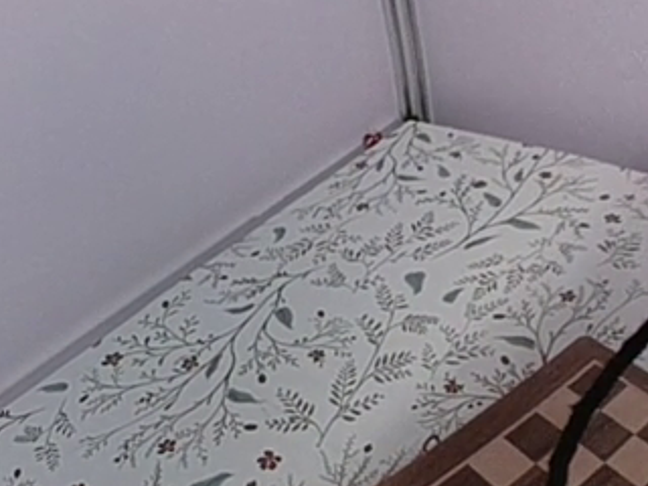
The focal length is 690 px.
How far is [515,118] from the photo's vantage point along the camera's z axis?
83.3cm

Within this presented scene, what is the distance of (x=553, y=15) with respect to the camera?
0.72m

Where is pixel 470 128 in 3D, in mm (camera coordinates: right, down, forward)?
(189, -146, 868)

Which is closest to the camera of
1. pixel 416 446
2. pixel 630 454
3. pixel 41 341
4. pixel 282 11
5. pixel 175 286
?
pixel 630 454

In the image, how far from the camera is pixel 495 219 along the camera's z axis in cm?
66.0

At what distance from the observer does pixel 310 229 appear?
69.6cm

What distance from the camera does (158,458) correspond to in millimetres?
473

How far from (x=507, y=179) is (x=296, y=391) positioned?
349 millimetres

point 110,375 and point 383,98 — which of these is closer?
point 110,375

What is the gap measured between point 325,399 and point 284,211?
0.28 metres

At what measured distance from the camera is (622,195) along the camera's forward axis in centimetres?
66.0

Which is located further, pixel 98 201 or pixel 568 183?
pixel 568 183

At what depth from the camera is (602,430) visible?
40.3 cm

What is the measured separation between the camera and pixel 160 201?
0.67 m

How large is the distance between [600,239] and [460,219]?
139 millimetres

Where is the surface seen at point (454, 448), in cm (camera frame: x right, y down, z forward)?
(8.3, 12.6, 41.3)

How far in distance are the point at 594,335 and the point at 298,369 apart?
23.3 centimetres

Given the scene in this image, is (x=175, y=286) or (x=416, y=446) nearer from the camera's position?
(x=416, y=446)

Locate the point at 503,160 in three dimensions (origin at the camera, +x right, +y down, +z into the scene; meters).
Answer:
(0.200, -0.091, 0.750)

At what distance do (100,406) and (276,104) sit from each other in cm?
38.5

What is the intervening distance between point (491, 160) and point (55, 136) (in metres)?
0.46

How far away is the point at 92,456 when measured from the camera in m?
0.48

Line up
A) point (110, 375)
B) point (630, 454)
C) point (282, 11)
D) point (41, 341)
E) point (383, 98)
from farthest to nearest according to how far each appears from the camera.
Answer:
point (383, 98) > point (282, 11) > point (41, 341) > point (110, 375) > point (630, 454)
